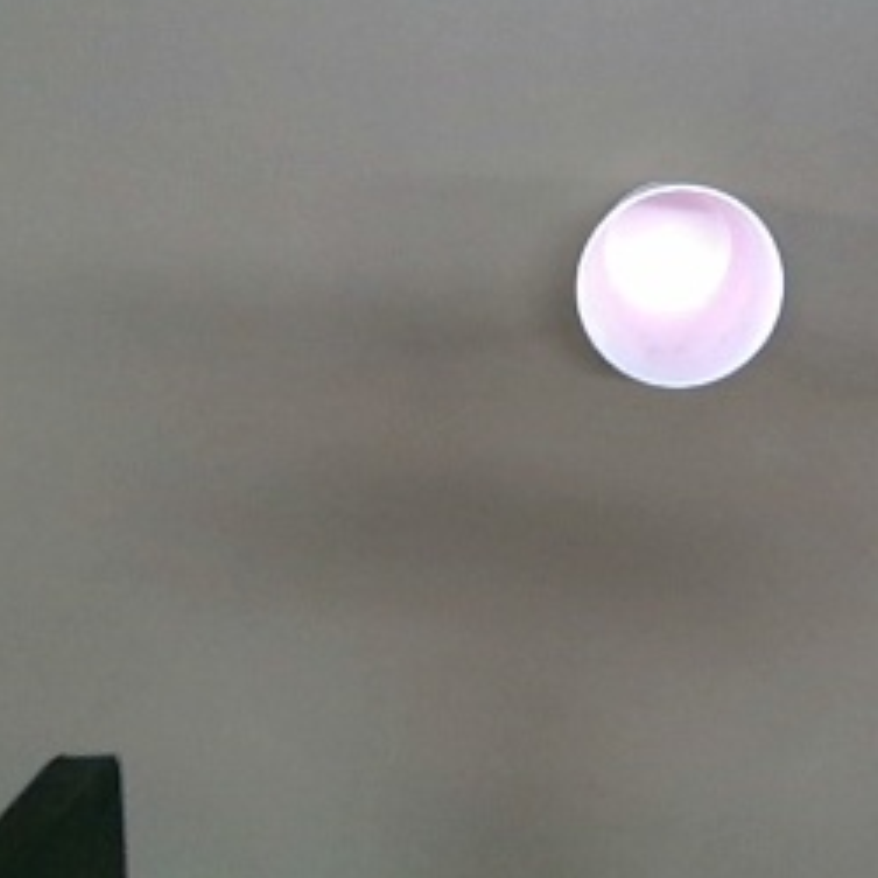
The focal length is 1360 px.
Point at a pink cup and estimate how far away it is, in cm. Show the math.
Position in the image: (680, 281)
Endpoints: (578, 285), (781, 285)
Size in pixels = 781 - 578 = 203 px
True size ≈ 8.4 cm
Distance = focal length * true size / size in pixels = 1360 * 8.4 / 203 = 56.3 cm
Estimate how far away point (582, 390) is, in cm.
59.2
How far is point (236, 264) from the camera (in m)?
0.57
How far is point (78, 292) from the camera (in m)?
0.57
